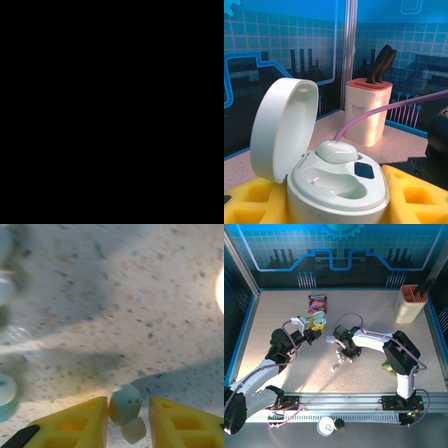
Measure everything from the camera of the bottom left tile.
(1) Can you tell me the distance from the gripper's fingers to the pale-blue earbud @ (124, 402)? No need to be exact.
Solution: 1 cm
